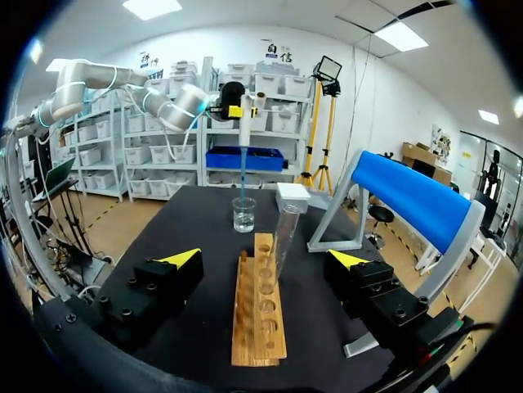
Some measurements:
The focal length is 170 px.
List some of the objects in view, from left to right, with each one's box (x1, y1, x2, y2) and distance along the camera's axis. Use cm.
white storage bin: [125, 146, 151, 165], 170.9 cm
white storage bin: [128, 114, 145, 133], 160.8 cm
white storage bin: [145, 79, 169, 95], 147.2 cm
white storage bin: [150, 146, 172, 165], 178.6 cm
white storage bin: [170, 73, 197, 94], 149.6 cm
white storage bin: [172, 144, 196, 164], 186.1 cm
blue plastic bin: [206, 147, 284, 172], 175.5 cm
white storage bin: [208, 173, 234, 187], 217.4 cm
white storage bin: [228, 64, 254, 75], 154.4 cm
glass beaker: [232, 197, 256, 233], 48.7 cm
white storage bin: [254, 73, 281, 94], 159.0 cm
white storage bin: [271, 106, 298, 133], 170.6 cm
white storage bin: [276, 183, 311, 214], 58.3 cm
white storage bin: [284, 75, 312, 97], 158.6 cm
black stool: [366, 205, 395, 250], 148.5 cm

